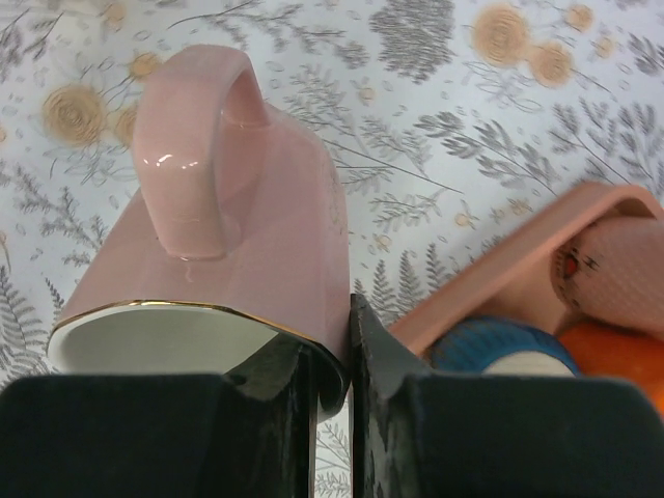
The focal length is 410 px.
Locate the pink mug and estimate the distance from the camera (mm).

(233, 244), 97mm

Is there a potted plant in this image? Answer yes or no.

No

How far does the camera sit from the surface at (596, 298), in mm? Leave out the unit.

236

